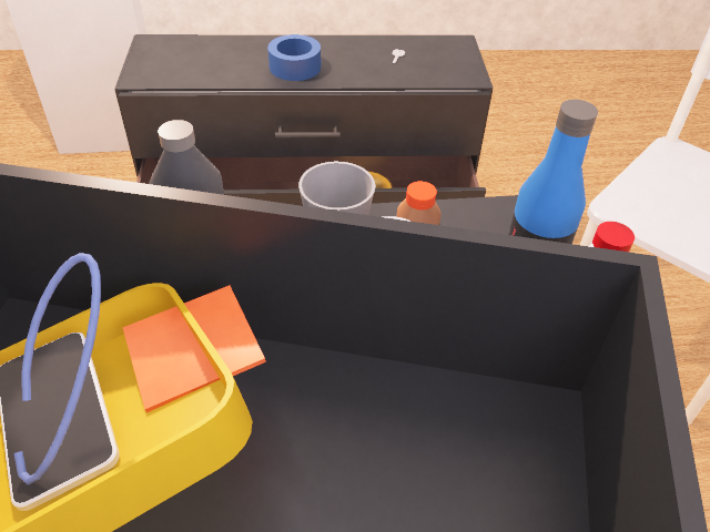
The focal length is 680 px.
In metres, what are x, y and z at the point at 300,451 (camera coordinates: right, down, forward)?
(-0.047, 0.159, 0.580)

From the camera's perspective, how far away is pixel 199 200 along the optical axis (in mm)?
551

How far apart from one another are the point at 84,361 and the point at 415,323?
28.5cm

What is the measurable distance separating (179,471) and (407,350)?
0.272 meters

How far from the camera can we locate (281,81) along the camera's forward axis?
1.444 metres

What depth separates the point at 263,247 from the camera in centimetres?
57.2

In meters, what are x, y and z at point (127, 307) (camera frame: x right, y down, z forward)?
(-0.198, 0.036, 0.589)

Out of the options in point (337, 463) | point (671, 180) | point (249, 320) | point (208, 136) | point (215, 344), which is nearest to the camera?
point (215, 344)

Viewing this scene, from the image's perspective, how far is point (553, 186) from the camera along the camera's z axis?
58.8 centimetres

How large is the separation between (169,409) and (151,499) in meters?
0.085

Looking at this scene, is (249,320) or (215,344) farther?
(249,320)

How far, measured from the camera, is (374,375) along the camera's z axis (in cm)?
63.8

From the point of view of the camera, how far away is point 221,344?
530 millimetres

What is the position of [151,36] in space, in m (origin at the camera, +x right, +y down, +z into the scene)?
(-0.470, -0.531, 1.567)

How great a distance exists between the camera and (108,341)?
59.2cm

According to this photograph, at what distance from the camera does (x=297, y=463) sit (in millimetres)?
572

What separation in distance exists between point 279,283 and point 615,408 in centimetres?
29.4

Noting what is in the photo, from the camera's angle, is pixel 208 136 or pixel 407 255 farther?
pixel 208 136

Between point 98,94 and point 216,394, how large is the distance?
6.513 feet

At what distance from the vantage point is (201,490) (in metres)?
0.553

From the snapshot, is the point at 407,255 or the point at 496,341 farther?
the point at 496,341

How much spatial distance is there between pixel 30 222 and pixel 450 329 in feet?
1.264

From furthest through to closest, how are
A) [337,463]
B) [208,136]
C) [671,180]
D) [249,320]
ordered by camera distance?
[671,180], [208,136], [249,320], [337,463]
